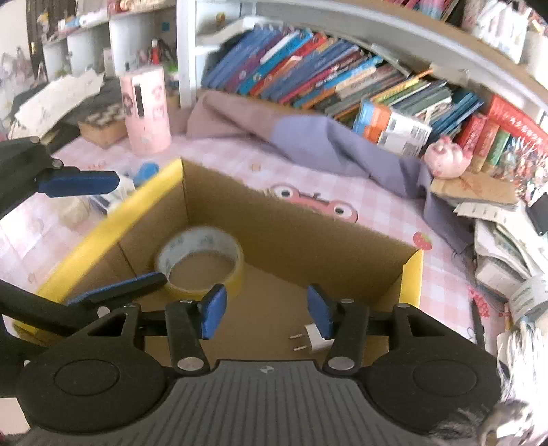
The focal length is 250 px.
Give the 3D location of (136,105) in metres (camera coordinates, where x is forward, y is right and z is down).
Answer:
(0.368, -0.224, -0.214)

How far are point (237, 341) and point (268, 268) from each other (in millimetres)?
89

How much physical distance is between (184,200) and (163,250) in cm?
5.9

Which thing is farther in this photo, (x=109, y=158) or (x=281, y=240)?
(x=109, y=158)

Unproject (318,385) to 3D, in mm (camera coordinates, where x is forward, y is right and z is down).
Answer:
(47, 11, 34)

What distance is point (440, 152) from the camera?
37.6 cm

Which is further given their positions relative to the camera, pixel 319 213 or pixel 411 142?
pixel 411 142

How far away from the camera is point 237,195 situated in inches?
9.20

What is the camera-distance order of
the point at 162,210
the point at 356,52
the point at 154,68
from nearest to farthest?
the point at 162,210 < the point at 154,68 < the point at 356,52

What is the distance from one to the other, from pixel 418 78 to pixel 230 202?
1.496 ft

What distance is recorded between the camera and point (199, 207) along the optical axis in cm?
26.9

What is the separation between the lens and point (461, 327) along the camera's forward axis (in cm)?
25.5

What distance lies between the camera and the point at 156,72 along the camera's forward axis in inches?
14.02

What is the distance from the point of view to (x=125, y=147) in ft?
1.565

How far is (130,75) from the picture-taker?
0.337 metres

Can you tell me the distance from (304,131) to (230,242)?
27.4 centimetres

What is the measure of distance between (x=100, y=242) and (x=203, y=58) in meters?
0.575

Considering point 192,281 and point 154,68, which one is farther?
point 154,68

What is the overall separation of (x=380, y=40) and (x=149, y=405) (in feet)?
2.484

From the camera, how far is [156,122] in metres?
0.415

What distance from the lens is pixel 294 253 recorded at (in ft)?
0.812

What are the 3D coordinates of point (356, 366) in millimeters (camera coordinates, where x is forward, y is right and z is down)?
(54, 23, 34)

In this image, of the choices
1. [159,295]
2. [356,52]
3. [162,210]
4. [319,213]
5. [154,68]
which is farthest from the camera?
[356,52]
